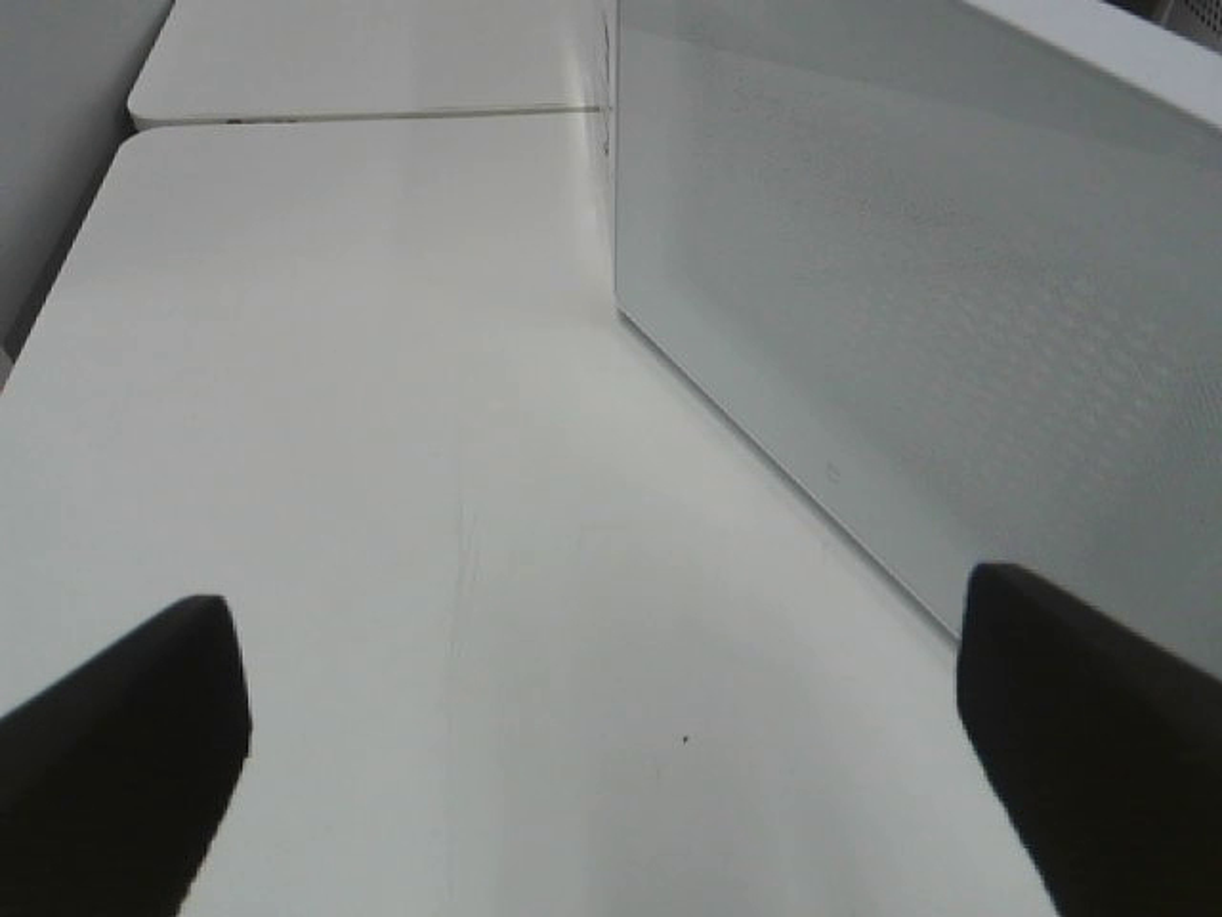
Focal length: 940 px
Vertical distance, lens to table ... 38 centimetres
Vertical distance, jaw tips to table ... 27 centimetres
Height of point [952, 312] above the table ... 16 centimetres
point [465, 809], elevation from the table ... 0 centimetres
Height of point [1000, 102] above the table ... 23 centimetres
